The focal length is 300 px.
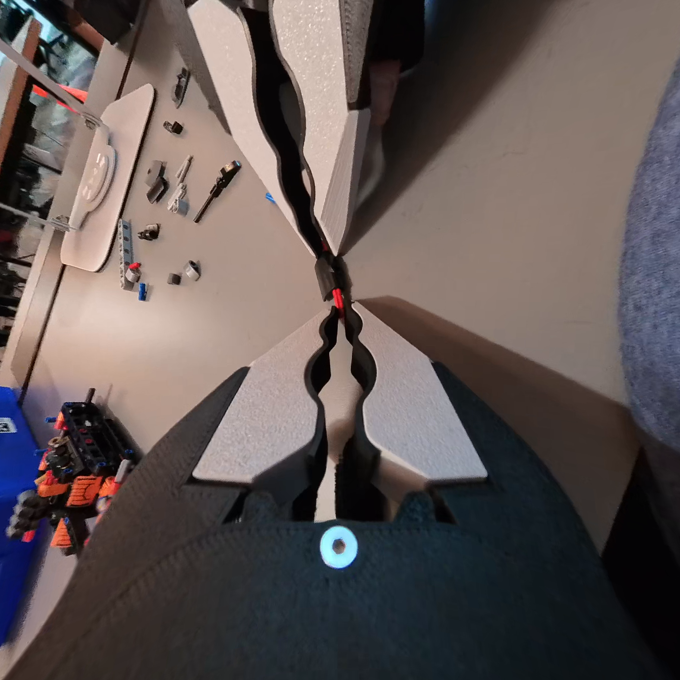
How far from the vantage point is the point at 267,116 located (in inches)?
4.94

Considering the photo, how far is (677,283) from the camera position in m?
0.075

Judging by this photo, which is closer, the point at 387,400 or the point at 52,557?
the point at 387,400

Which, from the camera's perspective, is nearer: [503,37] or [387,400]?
[387,400]

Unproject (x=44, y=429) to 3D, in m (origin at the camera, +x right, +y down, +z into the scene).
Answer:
(-0.352, 0.107, 0.360)

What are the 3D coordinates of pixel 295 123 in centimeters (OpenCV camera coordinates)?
(-2.1, -10.2, 14.2)

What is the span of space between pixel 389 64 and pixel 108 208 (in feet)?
1.237

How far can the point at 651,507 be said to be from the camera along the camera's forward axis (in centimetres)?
8.6

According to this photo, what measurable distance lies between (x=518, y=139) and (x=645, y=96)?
38 millimetres

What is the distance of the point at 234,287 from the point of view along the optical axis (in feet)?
0.681

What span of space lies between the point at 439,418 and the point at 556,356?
0.058m

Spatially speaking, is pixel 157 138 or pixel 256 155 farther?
pixel 157 138

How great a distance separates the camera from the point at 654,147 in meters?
0.090

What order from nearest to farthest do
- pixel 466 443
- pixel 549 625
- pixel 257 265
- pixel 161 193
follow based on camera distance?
1. pixel 549 625
2. pixel 466 443
3. pixel 257 265
4. pixel 161 193

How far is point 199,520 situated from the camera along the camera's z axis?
5.7 centimetres

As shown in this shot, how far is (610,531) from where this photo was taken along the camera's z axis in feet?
0.295

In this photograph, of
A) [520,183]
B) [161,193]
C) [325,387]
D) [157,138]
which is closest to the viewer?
[520,183]

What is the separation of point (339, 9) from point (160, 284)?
0.239m

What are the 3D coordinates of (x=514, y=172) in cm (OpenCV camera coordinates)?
(7.1, -6.8, 12.1)

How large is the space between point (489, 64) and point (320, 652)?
20.2cm

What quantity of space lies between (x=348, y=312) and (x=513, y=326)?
0.209ft

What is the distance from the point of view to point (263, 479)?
0.209 feet

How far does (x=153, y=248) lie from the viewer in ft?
0.928
